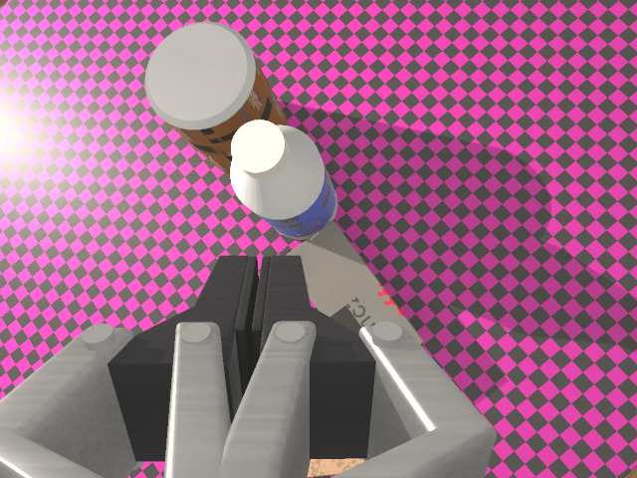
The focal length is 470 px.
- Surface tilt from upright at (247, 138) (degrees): 90 degrees
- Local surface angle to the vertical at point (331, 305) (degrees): 90 degrees
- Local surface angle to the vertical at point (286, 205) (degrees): 31 degrees
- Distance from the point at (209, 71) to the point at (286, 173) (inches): 3 in
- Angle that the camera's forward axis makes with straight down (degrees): 12 degrees
